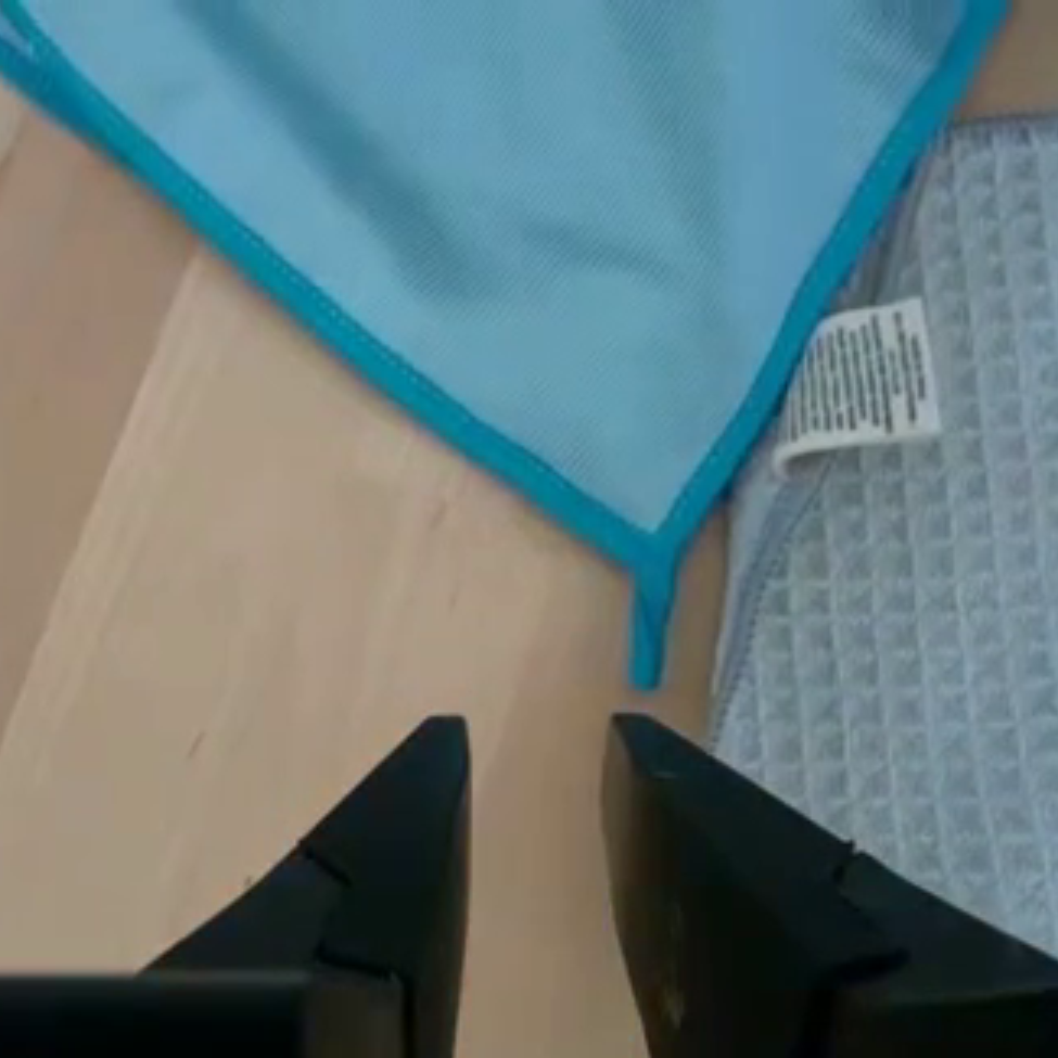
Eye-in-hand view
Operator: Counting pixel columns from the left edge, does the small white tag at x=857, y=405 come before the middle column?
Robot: no
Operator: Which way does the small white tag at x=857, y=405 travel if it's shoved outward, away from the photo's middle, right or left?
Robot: right
